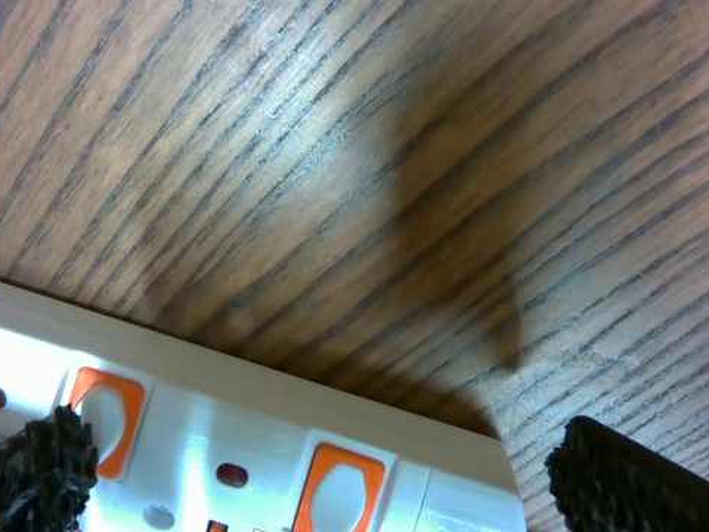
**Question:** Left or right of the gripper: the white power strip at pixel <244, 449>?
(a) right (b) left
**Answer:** b

